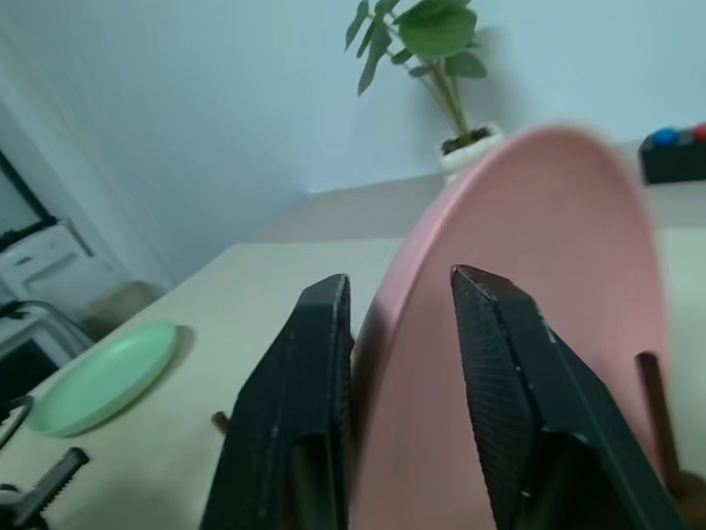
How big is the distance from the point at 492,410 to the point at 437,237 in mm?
36

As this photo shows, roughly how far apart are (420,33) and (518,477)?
0.567 meters

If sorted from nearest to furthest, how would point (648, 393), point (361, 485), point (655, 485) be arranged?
point (655, 485) → point (361, 485) → point (648, 393)

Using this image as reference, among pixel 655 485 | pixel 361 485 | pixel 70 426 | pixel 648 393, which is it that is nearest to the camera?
pixel 655 485

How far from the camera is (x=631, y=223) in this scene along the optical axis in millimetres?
158

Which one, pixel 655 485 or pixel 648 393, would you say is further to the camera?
pixel 648 393

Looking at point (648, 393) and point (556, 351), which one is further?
point (648, 393)

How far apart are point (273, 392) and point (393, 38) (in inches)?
25.52

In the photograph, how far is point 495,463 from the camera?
72mm

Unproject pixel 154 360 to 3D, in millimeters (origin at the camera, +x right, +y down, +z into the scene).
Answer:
(-262, 125, 623)

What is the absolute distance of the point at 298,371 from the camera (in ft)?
0.219

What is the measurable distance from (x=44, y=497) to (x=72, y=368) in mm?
484

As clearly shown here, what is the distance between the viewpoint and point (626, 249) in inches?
6.37

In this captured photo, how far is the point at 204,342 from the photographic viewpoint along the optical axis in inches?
24.59

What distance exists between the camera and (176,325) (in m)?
0.721

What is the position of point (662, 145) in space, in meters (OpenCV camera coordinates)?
(0.307, -0.118, 0.456)

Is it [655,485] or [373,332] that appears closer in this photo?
[655,485]

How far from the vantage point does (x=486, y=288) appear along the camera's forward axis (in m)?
0.081

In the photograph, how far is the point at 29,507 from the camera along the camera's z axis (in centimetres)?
26.0

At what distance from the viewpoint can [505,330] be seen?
2.77 inches

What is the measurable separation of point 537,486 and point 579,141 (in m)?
0.105

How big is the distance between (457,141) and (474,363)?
60.1 centimetres

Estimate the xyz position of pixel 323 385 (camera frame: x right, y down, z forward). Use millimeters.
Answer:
(-4, 16, 64)
